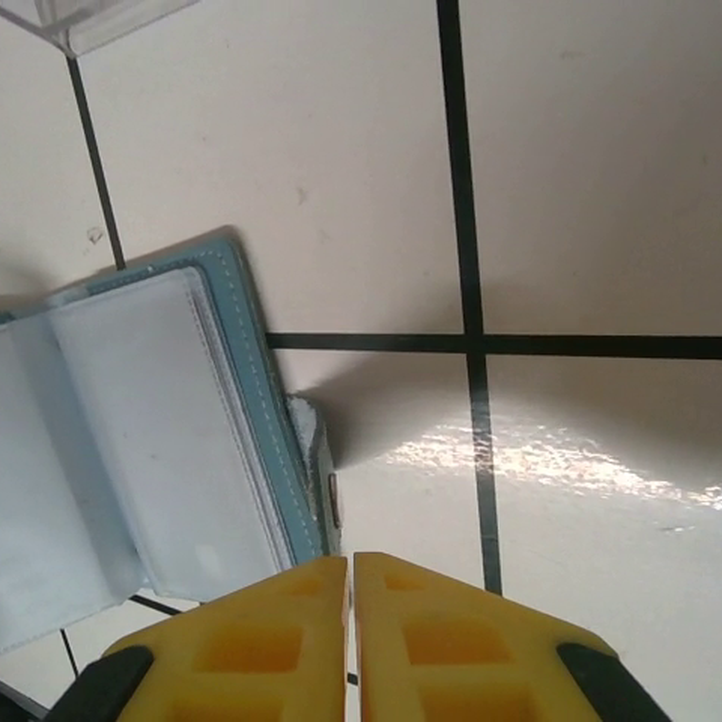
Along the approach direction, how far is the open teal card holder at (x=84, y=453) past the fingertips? 7.9 cm
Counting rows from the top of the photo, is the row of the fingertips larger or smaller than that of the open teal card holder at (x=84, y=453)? larger
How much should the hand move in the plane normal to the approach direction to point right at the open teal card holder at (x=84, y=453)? left by 7.8 cm, down by 3.0 cm
